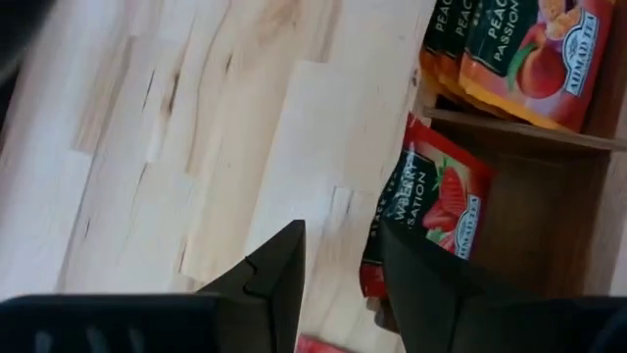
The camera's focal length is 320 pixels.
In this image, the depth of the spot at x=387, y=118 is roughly 17.9 cm.
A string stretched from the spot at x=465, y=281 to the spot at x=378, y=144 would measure 12.2 cm.
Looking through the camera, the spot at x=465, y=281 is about 6.3 cm away.
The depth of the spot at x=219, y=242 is 19.5 cm.
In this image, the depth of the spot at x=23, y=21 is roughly 24.6 cm.
